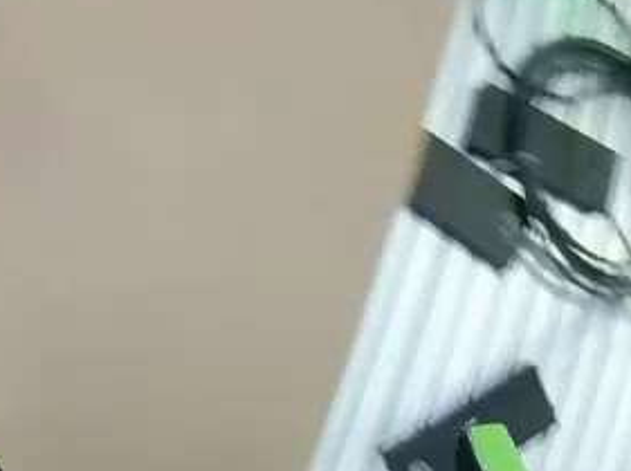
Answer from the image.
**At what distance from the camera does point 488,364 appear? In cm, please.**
I'd estimate 66.5 cm.

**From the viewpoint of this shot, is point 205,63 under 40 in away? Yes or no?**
yes

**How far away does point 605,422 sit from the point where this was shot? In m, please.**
Roughly 0.693 m.

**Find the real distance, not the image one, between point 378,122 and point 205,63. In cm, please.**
Close to 11.2 cm.

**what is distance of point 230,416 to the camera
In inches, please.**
It's about 17.6 in away.

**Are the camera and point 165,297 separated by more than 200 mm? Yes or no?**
yes

